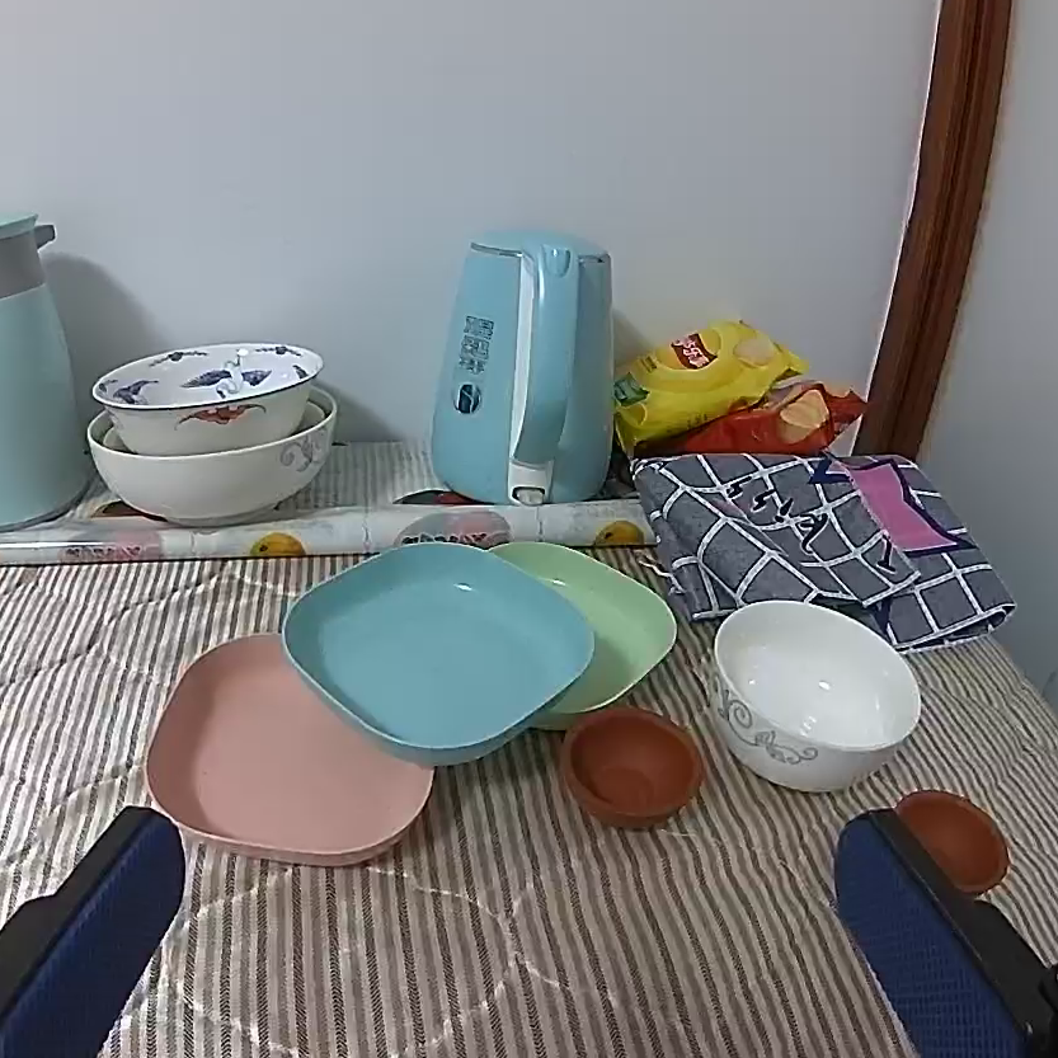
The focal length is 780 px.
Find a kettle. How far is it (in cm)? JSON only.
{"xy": [525, 371], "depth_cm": 53.1}
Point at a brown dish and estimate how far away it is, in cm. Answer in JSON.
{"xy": [630, 766], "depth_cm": 39.9}
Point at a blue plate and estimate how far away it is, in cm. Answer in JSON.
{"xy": [438, 653], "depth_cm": 41.6}
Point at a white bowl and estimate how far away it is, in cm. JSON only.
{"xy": [813, 691], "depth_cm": 43.8}
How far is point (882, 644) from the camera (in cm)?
42.5
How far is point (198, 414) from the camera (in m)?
0.479
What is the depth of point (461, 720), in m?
0.380
